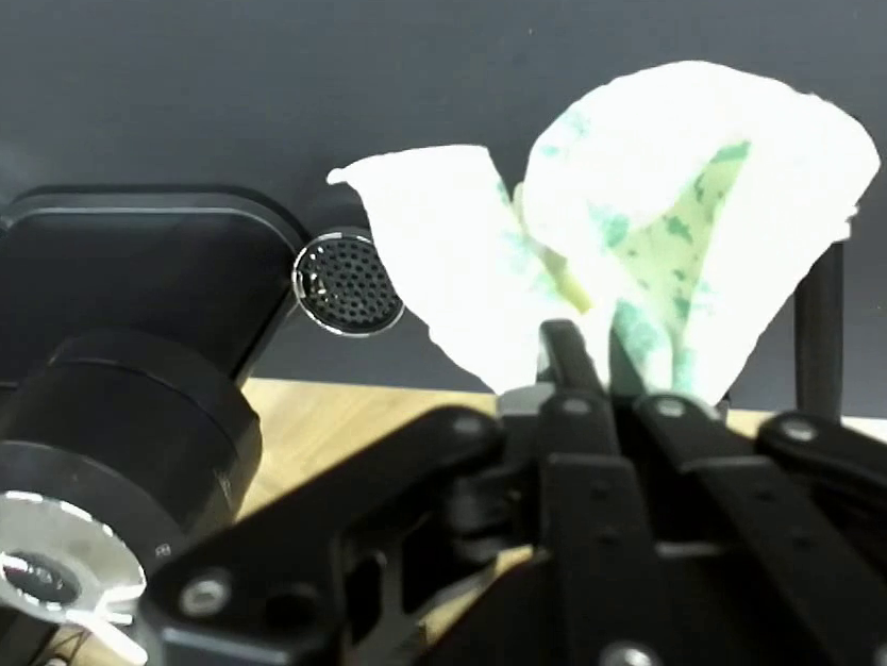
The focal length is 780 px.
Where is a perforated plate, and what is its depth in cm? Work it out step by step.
Position in the image: (344, 289)
Opposite edges: (318, 238), (366, 335)
Apparent size = √((366 - 318)² + (335 - 238)²) = 108 px
True size ≈ 8.6 cm
Depth = focal length × true size / apparent size = 780 × 8.6 / 108 = 62.1 cm
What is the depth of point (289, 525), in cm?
9.7
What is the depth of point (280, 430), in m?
1.780
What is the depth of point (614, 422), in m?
0.133
